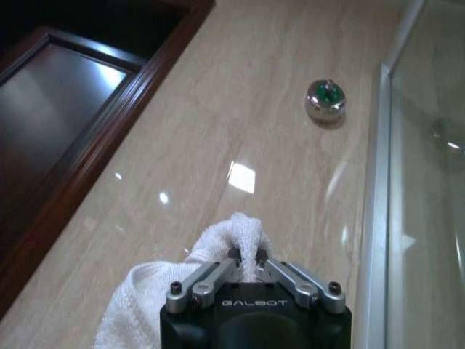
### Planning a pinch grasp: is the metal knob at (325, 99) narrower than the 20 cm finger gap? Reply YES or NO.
YES

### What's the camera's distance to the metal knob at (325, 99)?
I'd estimate 21.0 in.

